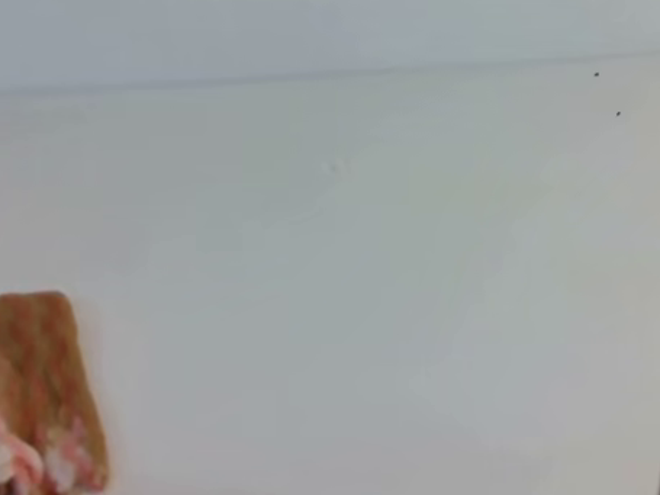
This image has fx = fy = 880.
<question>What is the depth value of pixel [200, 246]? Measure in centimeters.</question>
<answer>Somewhere near 44.1 centimeters.</answer>
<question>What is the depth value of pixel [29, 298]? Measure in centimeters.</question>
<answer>Somewhere near 38.6 centimeters.</answer>
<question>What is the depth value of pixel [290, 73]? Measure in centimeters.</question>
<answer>Somewhere near 59.6 centimeters.</answer>
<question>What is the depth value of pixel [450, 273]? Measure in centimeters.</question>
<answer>Somewhere near 42.6 centimeters.</answer>
